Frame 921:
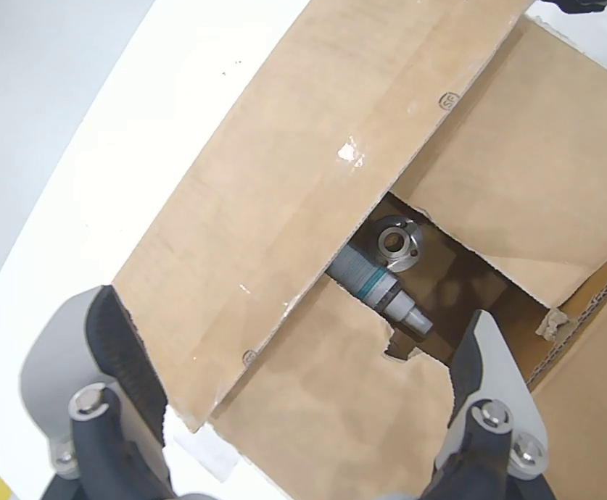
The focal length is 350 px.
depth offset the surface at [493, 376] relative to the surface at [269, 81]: -13.7 cm
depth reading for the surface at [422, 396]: 18.3 cm
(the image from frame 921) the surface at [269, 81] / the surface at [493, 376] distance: 21.0 cm
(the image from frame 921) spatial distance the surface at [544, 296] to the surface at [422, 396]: 9.5 cm
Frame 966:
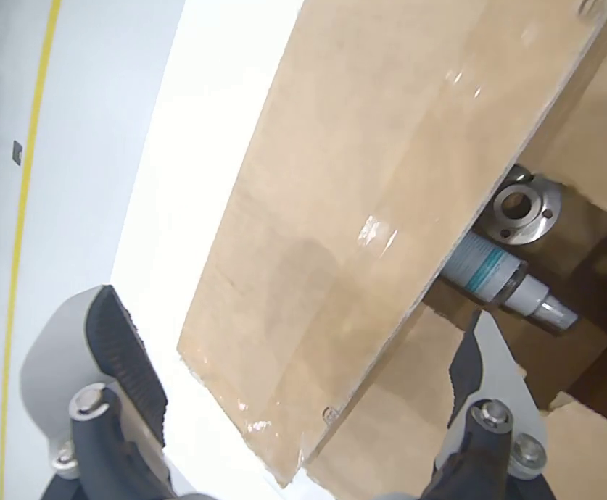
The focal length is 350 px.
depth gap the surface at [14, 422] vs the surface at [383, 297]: 212.2 cm
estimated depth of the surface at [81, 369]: 7.6 cm
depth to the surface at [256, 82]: 38.0 cm
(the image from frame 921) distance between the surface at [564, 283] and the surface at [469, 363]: 13.7 cm
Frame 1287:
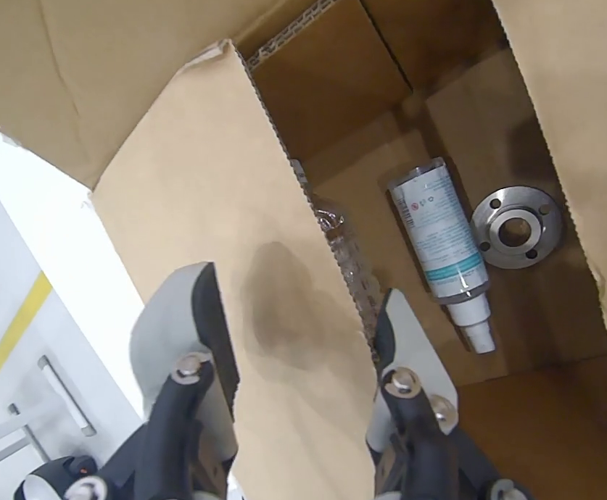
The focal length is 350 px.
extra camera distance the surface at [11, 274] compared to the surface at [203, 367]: 155.3 cm
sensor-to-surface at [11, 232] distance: 157.0 cm
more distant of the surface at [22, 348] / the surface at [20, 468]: The surface at [20, 468]
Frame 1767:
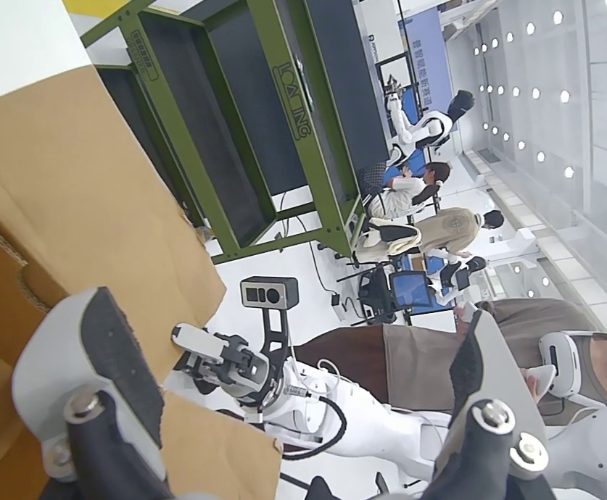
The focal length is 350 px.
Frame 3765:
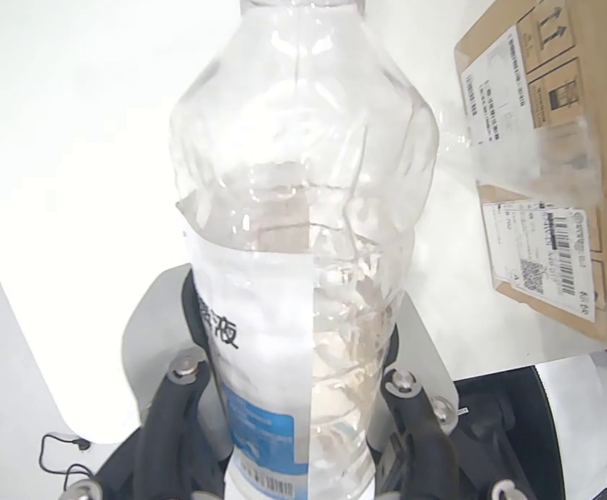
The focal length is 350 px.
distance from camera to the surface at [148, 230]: 36.3 cm
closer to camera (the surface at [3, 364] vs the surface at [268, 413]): The surface at [268, 413]
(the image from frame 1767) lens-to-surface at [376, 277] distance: 343.9 cm
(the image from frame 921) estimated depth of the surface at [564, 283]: 19.7 cm
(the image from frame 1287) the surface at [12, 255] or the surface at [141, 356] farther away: The surface at [12, 255]
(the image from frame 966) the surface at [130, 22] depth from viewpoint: 142.6 cm
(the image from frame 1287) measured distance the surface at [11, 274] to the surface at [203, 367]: 210.0 cm
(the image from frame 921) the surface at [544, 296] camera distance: 20.1 cm
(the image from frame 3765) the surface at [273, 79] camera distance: 7.3 cm
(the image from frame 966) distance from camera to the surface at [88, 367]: 7.7 cm
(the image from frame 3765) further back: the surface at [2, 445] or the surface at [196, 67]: The surface at [2, 445]
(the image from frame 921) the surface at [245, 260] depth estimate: 20.2 cm
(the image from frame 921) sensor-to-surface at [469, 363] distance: 10.5 cm
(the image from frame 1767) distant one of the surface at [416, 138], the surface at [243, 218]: The surface at [416, 138]
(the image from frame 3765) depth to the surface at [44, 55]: 33.8 cm
